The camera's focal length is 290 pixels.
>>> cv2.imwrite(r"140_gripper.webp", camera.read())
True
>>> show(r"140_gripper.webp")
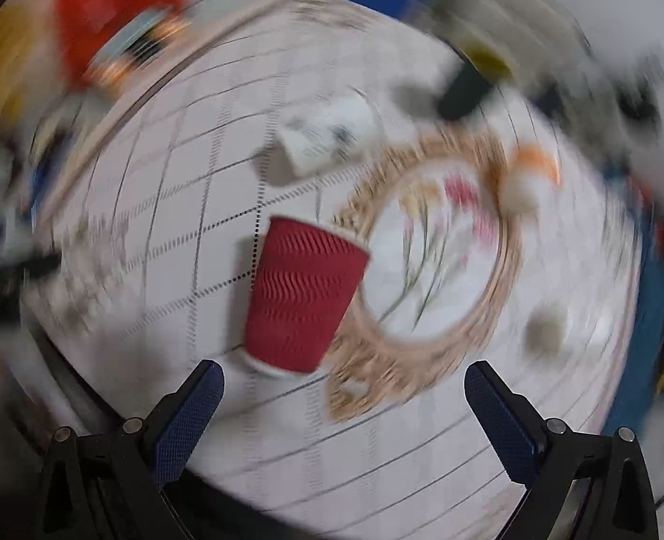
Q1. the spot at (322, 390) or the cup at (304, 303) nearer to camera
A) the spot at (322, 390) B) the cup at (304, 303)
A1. B)

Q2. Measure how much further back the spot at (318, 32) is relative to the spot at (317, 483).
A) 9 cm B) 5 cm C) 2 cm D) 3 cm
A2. A)

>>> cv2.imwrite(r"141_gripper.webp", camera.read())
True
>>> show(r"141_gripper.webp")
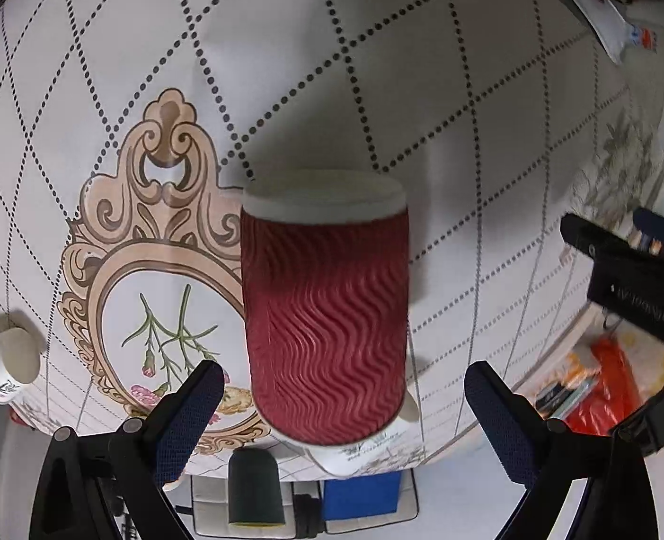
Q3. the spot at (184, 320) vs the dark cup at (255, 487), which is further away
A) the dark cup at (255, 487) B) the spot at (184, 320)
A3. A)

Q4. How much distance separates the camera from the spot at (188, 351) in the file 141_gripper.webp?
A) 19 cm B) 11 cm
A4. A)

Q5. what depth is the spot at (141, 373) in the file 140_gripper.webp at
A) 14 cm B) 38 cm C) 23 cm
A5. C)

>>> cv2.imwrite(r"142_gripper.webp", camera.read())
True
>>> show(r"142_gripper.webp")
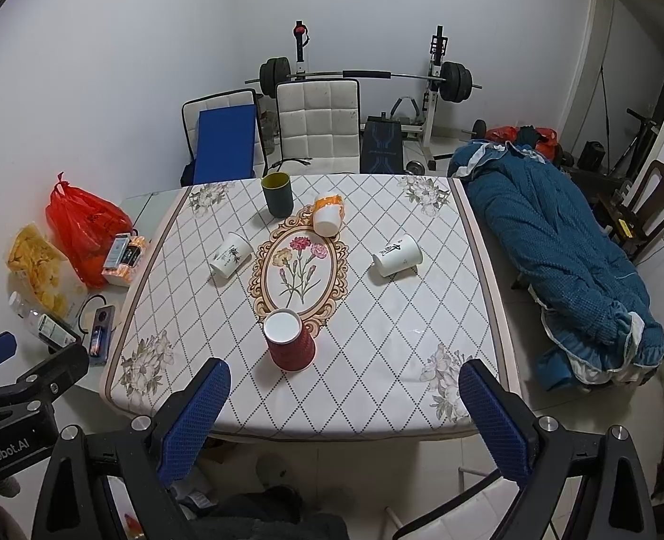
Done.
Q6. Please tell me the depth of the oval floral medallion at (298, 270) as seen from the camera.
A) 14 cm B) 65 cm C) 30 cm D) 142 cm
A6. B)

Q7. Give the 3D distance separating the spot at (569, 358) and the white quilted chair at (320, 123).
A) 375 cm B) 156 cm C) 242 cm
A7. B)

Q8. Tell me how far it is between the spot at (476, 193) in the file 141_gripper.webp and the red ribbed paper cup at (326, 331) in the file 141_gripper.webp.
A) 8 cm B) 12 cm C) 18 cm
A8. B)

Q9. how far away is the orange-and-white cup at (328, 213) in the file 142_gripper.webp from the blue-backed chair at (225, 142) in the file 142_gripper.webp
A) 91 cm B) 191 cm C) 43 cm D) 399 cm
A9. A)

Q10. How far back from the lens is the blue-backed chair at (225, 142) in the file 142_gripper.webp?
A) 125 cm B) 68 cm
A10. A)

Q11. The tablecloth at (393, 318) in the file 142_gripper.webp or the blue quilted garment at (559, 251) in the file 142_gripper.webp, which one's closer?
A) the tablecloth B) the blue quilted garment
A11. A)

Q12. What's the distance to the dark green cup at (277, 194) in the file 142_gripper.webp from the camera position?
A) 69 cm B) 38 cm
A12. A)

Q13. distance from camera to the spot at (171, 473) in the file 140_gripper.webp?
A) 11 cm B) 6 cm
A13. B)

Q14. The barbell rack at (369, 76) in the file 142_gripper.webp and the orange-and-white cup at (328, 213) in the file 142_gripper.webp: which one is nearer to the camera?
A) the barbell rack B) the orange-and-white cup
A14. B)

